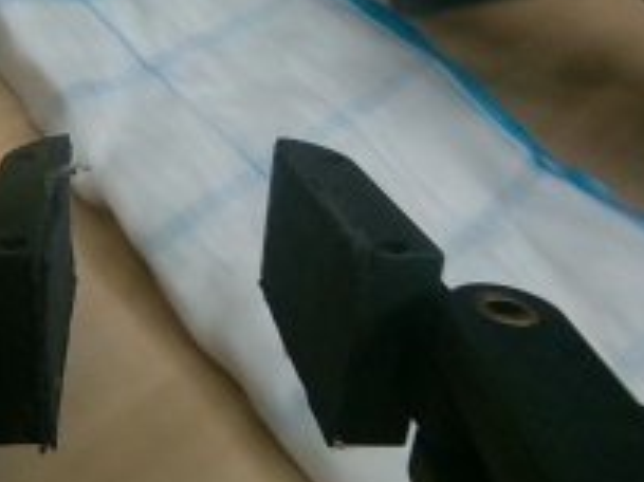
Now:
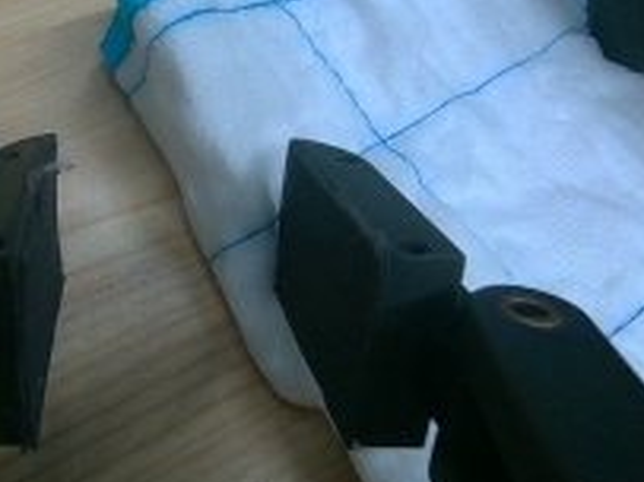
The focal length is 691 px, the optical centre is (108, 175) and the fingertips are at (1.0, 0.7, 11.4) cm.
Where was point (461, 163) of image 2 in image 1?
[192, 77]
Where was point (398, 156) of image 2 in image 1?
[150, 75]
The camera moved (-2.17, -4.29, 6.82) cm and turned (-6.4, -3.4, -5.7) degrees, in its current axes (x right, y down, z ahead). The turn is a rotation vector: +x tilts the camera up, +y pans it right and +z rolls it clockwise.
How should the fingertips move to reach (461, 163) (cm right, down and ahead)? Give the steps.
Match in image 1: (192, 77)
Lens distortion: small
Without the rotation = (192, 77) rotated by (6.4, 3.4, 5.7) degrees = (250, 7)
Parallax in x = 250 - 461 = -211 px
Pixels from centre = 250 - 108 = 142 px
Depth = (focal length * move right - pixels from centre * move ahead) / parallax = (691 * (-2.17) - 142 * 6.82) / (-211) = (-1499.47 - 968.44) / (-211) = -2467.91 / (-211) = 11.7 cm
Right of the camera = (x - centre x) * depth / focal length = (461 - 108) * 11.7 / 691 = 6.0 cm
Down from the camera = (y - centre y) * depth / focal length = (163 - 175) * 11.7 / 691 = -0.2 cm
Offset = (right, down, depth) - fingertips = (6.0, -0.2, 11.7) - (1.0, 0.7, 11.4) = (5.0, -0.9, 0.3) cm
Between the fingers? no
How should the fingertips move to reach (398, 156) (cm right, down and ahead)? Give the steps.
Match in image 1: (150, 75)
Lens distortion: small
Without the rotation = (150, 75) rotated by (6.4, 3.4, 5.7) degrees = (207, 1)
Parallax in x = 207 - 398 = -191 px
Pixels from centre = 207 - 108 = 99 px
Depth = (focal length * move right - pixels from centre * move ahead) / parallax = (691 * (-2.17) - 99 * 6.82) / (-191) = (-1499.47 - 675.18) / (-191) = -2174.65 / (-191) = 11.4 cm
Right of the camera = (x - centre x) * depth / focal length = (398 - 108) * 11.4 / 691 = 4.8 cm
Down from the camera = (y - centre y) * depth / focal length = (156 - 175) * 11.4 / 691 = -0.3 cm
Offset = (right, down, depth) - fingertips = (4.8, -0.3, 11.4) - (1.0, 0.7, 11.4) = (3.8, -1.0, 0.0) cm
Between the fingers? maybe
